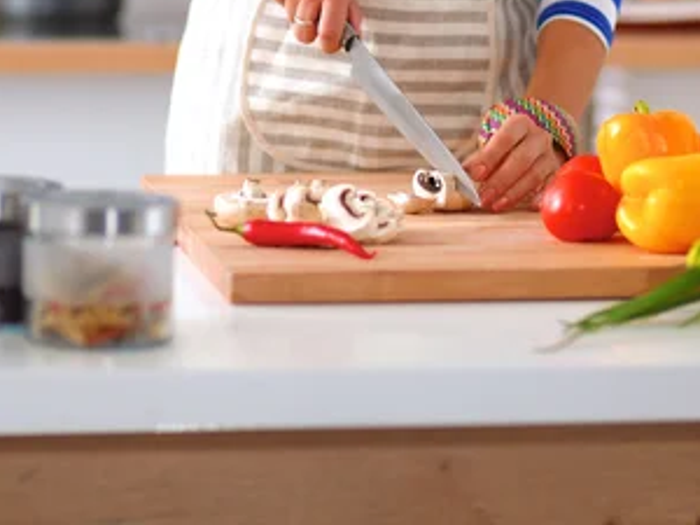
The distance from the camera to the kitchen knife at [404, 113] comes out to 226 cm.
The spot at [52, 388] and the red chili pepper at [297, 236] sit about 32 cm from each other.
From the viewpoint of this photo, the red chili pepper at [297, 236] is 202 cm away.
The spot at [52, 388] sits 174 cm from the camera.
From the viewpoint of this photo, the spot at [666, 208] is 202 cm away.
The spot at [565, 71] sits 251 cm from the camera.
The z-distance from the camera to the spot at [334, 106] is 254 cm.
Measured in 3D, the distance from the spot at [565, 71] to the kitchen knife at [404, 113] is 29 cm.
